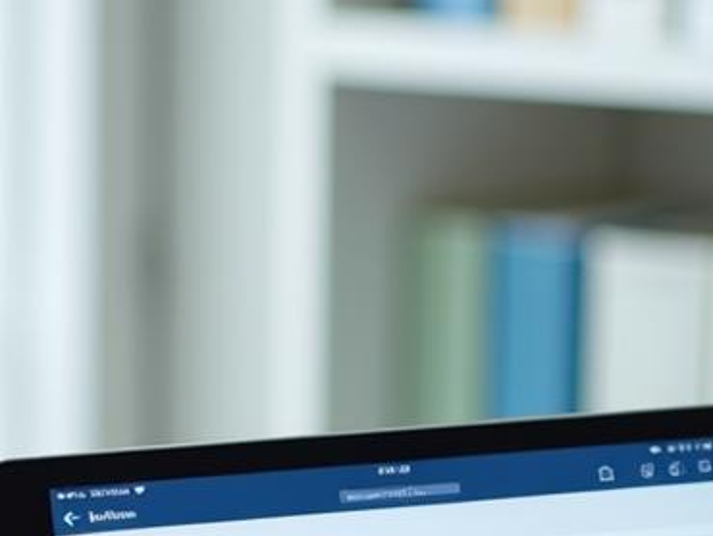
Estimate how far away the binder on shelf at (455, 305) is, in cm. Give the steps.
Endpoints: (451, 213), (447, 424)
True size: about 19.8 cm
Apparent size = sqrt((451 - 447)^2 + (424 - 213)^2) = 211 px
Focal length: about 2830 px
Distance from the camera = focal length * true size / apparent size = 2830 * 19.8 / 211 = 265.6 cm
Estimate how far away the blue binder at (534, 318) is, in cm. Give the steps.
Endpoints: (535, 218), (533, 417)
True size: about 18.3 cm
Apparent size = sqrt((535 - 533)^2 + (417 - 218)^2) = 199 px
Distance from the camera = focal length * true size / apparent size = 2830 * 18.3 / 199 = 260.2 cm
